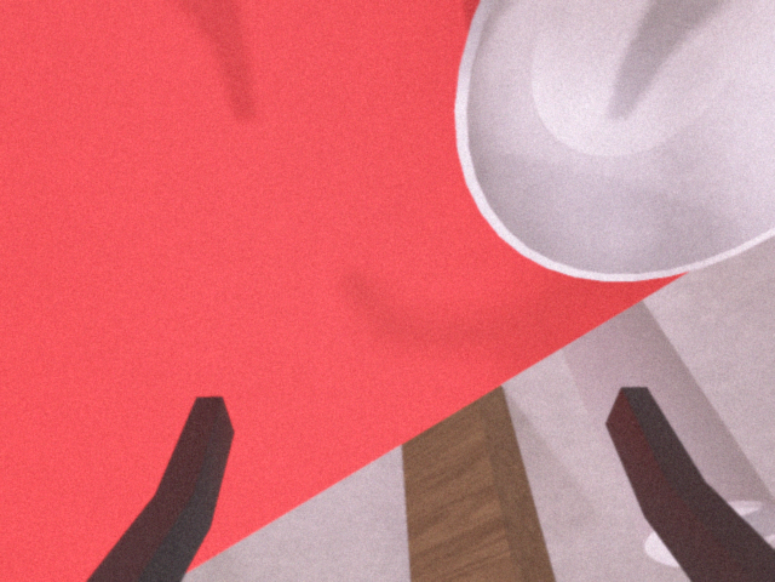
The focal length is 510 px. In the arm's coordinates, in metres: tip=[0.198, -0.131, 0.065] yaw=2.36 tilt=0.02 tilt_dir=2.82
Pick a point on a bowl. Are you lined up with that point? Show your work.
Bowl: at (621, 131)
Going straight down, the gripper lands at: (402, 238)
Offset right in the image ~ 0.076 m
Offset up in the image ~ 0.044 m
Image right, in the arm's axes = (cos(yaw), sin(yaw)) = (cos(2.36), sin(2.36)) = (-0.710, 0.704)
Image up, in the arm's axes = (-sin(yaw), cos(yaw)) = (-0.704, -0.710)
Move = offset right * image right + offset up * image up = 0.076 * (-0.710, 0.704) + 0.044 * (-0.704, -0.710) = (-0.085, 0.022) m
Target = tip + move = (0.198, -0.131) + (-0.085, 0.022) = (0.113, -0.109) m
Distance to move = sqrt((-0.085)**2 + 0.022**2) = 0.088 m
Lined up (within 0.02 m)? 0.088 >= 0.02, so no
